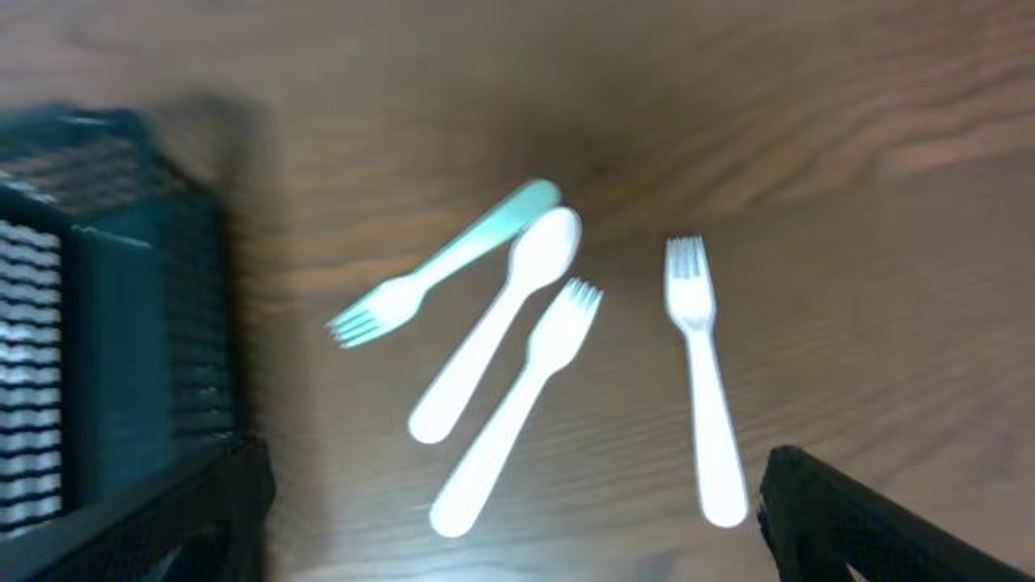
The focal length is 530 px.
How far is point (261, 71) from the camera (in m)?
0.37
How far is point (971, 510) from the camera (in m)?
0.28
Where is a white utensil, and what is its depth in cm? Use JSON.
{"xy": [558, 333], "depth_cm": 31.4}
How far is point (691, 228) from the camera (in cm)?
32.2
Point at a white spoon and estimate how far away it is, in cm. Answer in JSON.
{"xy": [544, 249], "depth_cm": 32.4}
